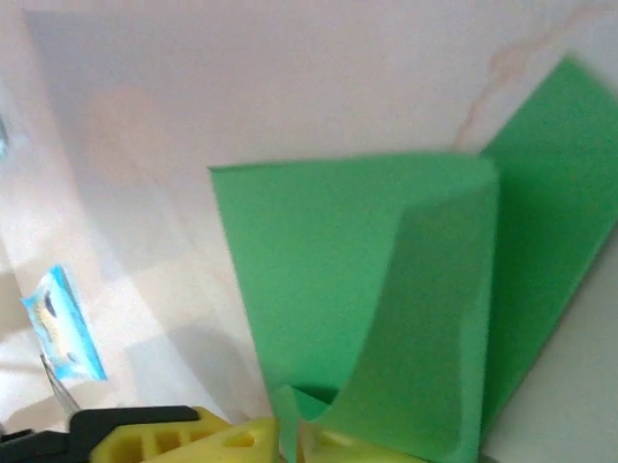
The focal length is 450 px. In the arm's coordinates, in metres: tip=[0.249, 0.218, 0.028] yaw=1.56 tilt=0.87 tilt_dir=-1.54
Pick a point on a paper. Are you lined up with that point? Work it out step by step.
Paper: pixel (353, 265)
Spot straight below the gripper: (332, 409)
Error right in the picture ≈ 0.000 m
Error up in the picture ≈ 0.035 m
Picture right, in the arm's axes = (cos(yaw), sin(yaw)) = (cos(1.56), sin(1.56)) = (0.011, 1.000)
Picture up, in the arm's axes = (-sin(yaw), cos(yaw)) = (-1.000, 0.011)
Move = error right * picture right + error up * picture up = 0.000 * (0.011, 1.000) + 0.035 * (-1.000, 0.011) = (-0.035, 0.000) m
Target = tip + move = (0.249, 0.218) + (-0.035, 0.000) = (0.214, 0.218) m
Distance to move = sqrt((-0.035)^2 + 0.000^2) = 0.035 m
Lined up (within 0.02 m)? 0.035 >= 0.02, so no
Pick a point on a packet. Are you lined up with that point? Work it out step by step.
Packet: pixel (65, 321)
Spot straight below the gripper: (332, 409)
Error right in the picture ≈ -0.284 m
Error up in the picture ≈ -0.127 m, ignoring height (the point only appears above the landing spot because of the viewpoint)
Picture right, in the arm's axes = (cos(yaw), sin(yaw)) = (cos(1.56), sin(1.56)) = (0.011, 1.000)
Picture up, in the arm's axes = (-sin(yaw), cos(yaw)) = (-1.000, 0.011)
Move = error right * picture right + error up * picture up = -0.284 * (0.011, 1.000) + (-0.127) * (-1.000, 0.011) = (0.124, -0.285) m
Target = tip + move = (0.249, 0.218) + (0.124, -0.285) = (0.373, -0.067) m
Distance to move = sqrt(0.124^2 + (-0.285)^2) = 0.311 m
Lined up (within 0.02 m)? 0.311 >= 0.02, so no
